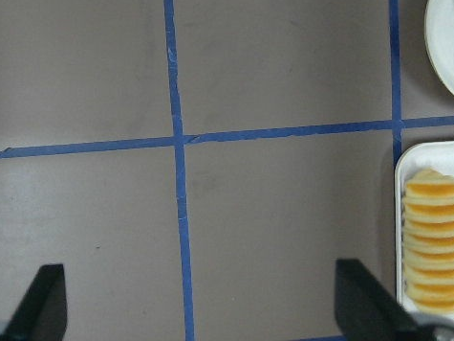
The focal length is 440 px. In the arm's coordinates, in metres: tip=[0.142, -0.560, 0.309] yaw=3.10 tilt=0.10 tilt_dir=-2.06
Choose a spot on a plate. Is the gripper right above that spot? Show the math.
Plate: pixel (445, 25)
Going straight down, the gripper lands at: (164, 159)
Offset right in the picture ≈ 0.302 m
Offset up in the picture ≈ 0.137 m
Picture right, in the arm's axes = (cos(yaw), sin(yaw)) = (cos(3.10), sin(3.10)) = (-0.999, 0.042)
Picture up, in the arm's axes = (-sin(yaw), cos(yaw)) = (-0.042, -0.999)
Move = offset right × picture right + offset up × picture up = 0.302 × (-0.999, 0.042) + 0.137 × (-0.042, -0.999) = (-0.307, -0.124) m
New position = tip + move = (0.142, -0.560) + (-0.307, -0.124) = (-0.165, -0.684) m
Distance to move = √((-0.307)² + (-0.124)²) = 0.331 m
Lined up (within 0.02 m)? 0.331 ≥ 0.02, so no
